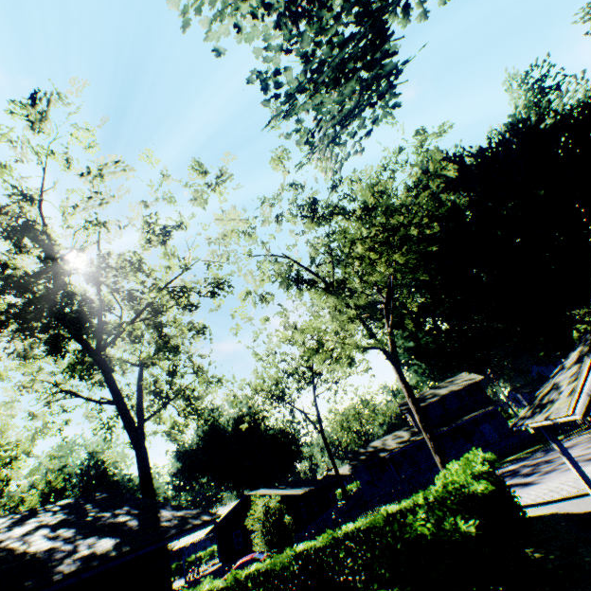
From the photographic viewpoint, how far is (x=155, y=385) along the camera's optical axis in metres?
18.1

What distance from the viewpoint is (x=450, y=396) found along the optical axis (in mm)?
40951

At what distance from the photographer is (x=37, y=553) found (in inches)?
221

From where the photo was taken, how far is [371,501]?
4110 cm

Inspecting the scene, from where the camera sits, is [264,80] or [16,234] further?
[16,234]

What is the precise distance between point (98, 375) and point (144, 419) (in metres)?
10.4

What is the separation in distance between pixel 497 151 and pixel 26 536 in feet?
122

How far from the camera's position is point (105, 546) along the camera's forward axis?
5616 millimetres

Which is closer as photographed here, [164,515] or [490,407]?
[164,515]

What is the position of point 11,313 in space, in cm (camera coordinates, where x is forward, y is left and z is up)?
(1303, 1231, -81)

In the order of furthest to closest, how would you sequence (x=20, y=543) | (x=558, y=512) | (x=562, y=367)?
(x=558, y=512)
(x=562, y=367)
(x=20, y=543)

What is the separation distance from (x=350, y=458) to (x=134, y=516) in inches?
1670

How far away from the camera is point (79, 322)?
51.4 ft

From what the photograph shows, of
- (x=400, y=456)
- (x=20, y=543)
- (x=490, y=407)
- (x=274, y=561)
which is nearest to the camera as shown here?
(x=20, y=543)

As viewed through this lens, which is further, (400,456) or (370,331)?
(400,456)

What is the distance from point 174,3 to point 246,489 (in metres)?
76.1

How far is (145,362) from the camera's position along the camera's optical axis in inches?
789

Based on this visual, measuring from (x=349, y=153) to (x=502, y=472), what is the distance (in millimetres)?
28019

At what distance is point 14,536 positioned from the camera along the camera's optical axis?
6756 millimetres

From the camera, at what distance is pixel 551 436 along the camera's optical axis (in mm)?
8911

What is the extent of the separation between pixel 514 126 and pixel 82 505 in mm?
37288

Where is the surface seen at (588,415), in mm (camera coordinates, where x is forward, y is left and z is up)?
(28587, -27533, -11299)

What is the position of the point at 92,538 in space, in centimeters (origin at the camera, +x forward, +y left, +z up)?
(609, 414, -495)
